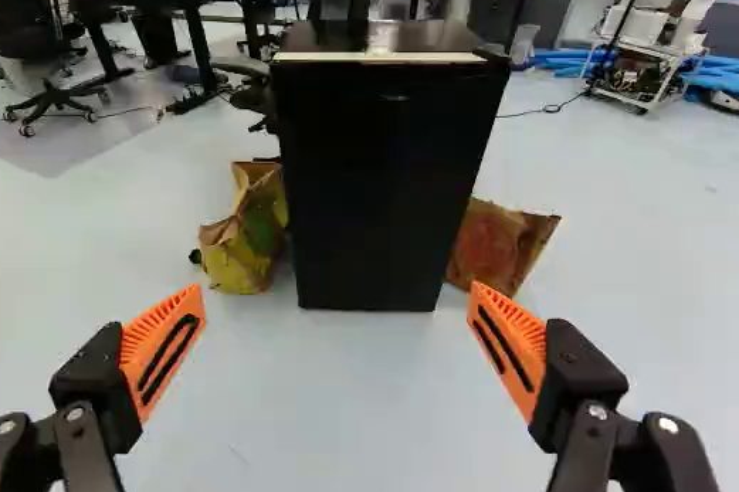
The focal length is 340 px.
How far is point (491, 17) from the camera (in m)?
2.944
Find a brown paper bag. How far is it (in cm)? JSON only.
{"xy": [498, 244], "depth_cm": 110.0}
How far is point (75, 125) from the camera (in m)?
2.224
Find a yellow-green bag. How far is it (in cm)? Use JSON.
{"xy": [243, 236], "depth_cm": 113.6}
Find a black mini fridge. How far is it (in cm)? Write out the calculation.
Location: (383, 182)
Endpoints: (285, 184), (473, 181)
Apparent size = √((473 − 285)² + (184 − 181)²) = 188 px
True size ≈ 44.3 cm
Depth = focal length × true size / apparent size = 340 × 44.3 / 188 = 80.1 cm
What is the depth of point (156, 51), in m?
3.235
